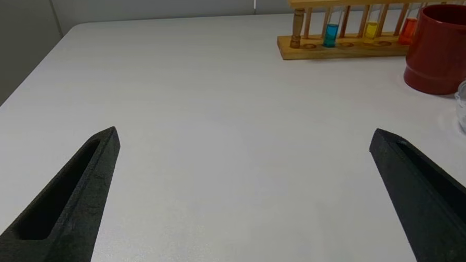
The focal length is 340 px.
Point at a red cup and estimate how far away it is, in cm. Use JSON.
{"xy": [455, 26], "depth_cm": 36.4}
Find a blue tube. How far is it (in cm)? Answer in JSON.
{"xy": [331, 29], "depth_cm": 50.6}
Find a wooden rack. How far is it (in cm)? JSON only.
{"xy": [301, 47], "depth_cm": 51.3}
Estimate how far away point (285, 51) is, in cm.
50.0
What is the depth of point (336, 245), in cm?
26.1
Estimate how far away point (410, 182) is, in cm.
9.8
